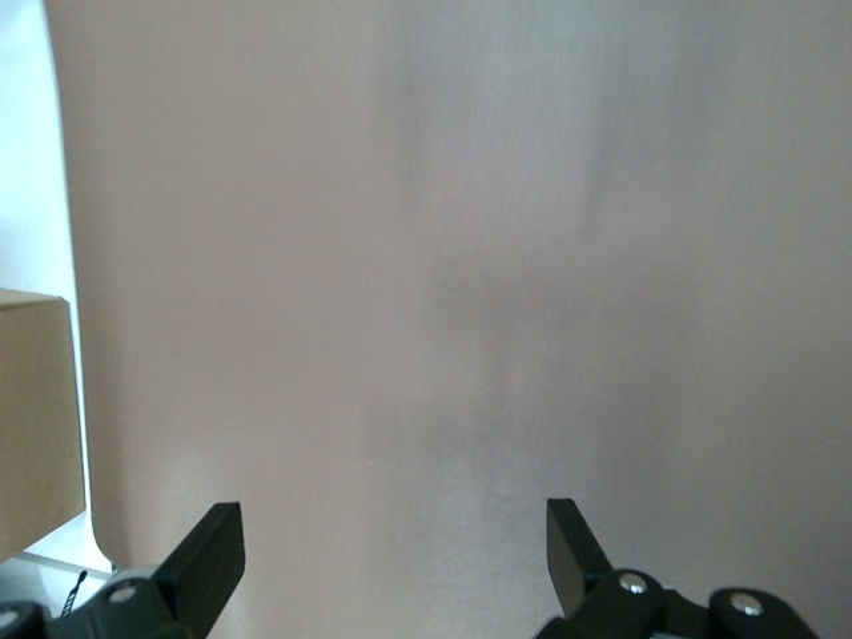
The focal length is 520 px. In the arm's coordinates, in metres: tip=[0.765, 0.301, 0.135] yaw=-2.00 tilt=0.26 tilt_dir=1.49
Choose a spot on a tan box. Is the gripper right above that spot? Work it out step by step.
Tan box: at (40, 418)
Where the gripper would land: (466, 379)
Gap right in the image: about -0.269 m
Gap up in the image: about -0.033 m
Image right, in the arm's axes = (cos(yaw), sin(yaw)) = (cos(-2.00), sin(-2.00)) = (-0.416, -0.909)
Image up, in the arm's axes = (-sin(yaw), cos(yaw)) = (0.909, -0.416)
Move = gap right * image right + gap up * image up = -0.269 * (-0.416, -0.909) + (-0.033) * (0.909, -0.416) = (0.082, 0.258) m
Goal = tip + move = (0.765, 0.301) + (0.082, 0.258) = (0.847, 0.559) m
Length of the move = sqrt(0.082^2 + 0.258^2) = 0.271 m
Lined up (within 0.02 m)? 0.271 >= 0.02, so no
